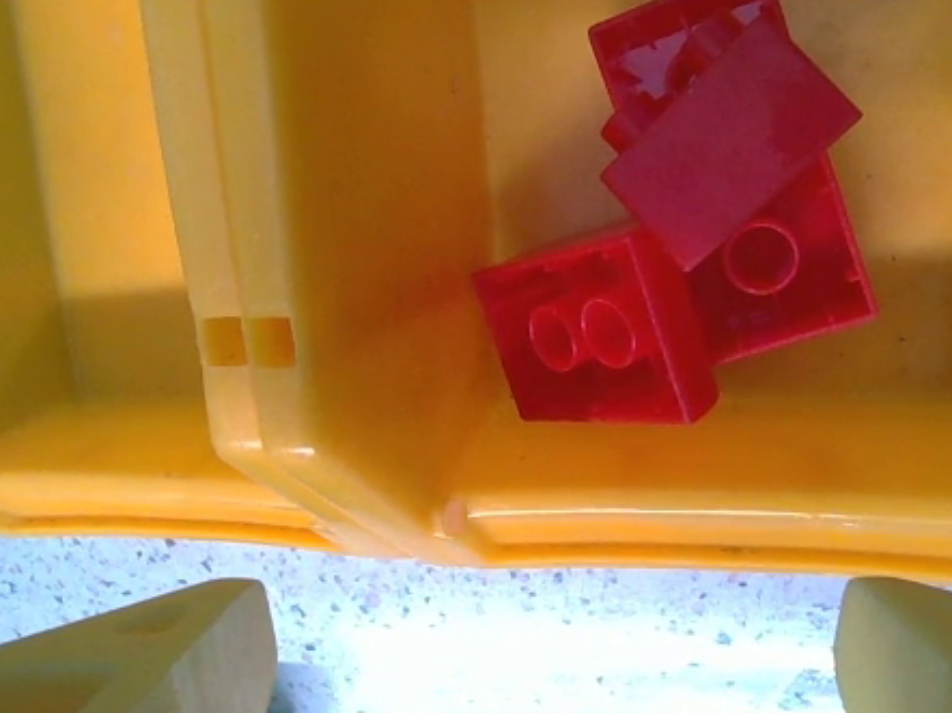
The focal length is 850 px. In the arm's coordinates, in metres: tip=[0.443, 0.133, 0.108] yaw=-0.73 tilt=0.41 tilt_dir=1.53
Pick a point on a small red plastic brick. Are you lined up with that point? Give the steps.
Small red plastic brick: at (591, 317)
Where the gripper would land: (635, 462)
Offset right in the image ≈ -0.009 m
Offset up in the image ≈ 0.025 m
Image right, in the arm's axes = (cos(yaw), sin(yaw)) = (cos(-0.73), sin(-0.73)) = (0.745, -0.667)
Image up, in the arm's axes = (-sin(yaw), cos(yaw)) = (0.667, 0.745)
Move = offset right × image right + offset up × image up = -0.009 × (0.745, -0.667) + 0.025 × (0.667, 0.745) = (0.010, 0.025) m
Target = tip + move = (0.443, 0.133) + (0.010, 0.025) = (0.453, 0.158) m
Length of the move = √(0.010² + 0.025²) = 0.027 m
Lined up (within 0.02 m)? 0.027 ≥ 0.02, so no
